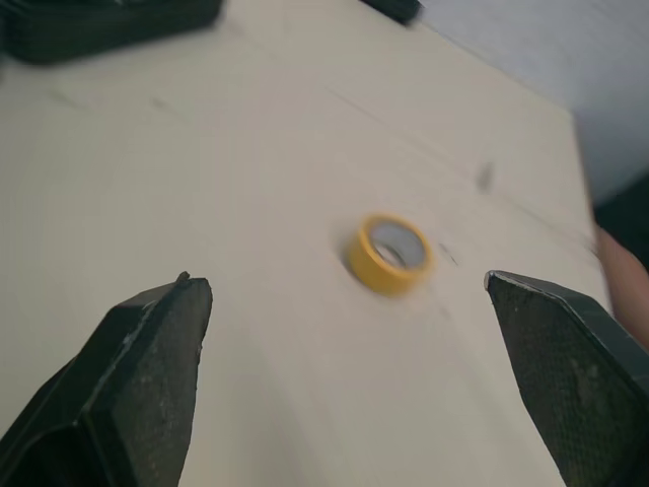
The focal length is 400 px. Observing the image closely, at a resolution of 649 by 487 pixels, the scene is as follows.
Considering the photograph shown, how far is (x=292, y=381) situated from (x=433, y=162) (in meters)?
0.235

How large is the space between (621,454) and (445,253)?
199mm

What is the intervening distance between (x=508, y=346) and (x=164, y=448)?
0.075m

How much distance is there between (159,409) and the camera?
0.065 m

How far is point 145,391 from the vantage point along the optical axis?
61 mm

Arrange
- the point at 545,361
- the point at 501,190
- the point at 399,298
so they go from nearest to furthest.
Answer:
the point at 545,361
the point at 399,298
the point at 501,190

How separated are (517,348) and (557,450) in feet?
0.069

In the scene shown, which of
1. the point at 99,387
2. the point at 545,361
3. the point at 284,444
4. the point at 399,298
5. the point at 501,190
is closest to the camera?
the point at 99,387

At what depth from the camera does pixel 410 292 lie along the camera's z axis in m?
0.218

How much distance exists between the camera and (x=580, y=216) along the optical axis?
36.9cm

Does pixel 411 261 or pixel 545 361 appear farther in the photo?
pixel 411 261

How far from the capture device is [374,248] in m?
0.214

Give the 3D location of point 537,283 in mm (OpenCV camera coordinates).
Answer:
(43, 8, 80)

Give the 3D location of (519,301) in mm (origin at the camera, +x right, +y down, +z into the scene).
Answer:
(41, 12, 84)

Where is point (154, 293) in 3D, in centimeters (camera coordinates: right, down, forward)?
(-3.4, 1.0, 7.9)

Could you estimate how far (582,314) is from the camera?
0.066 meters

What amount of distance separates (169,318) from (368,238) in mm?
151

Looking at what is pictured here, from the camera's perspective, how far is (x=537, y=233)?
316 mm

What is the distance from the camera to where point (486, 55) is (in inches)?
24.50

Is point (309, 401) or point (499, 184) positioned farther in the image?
point (499, 184)

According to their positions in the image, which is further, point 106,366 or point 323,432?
point 323,432

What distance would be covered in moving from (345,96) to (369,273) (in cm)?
19.6

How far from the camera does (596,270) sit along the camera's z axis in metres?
0.315
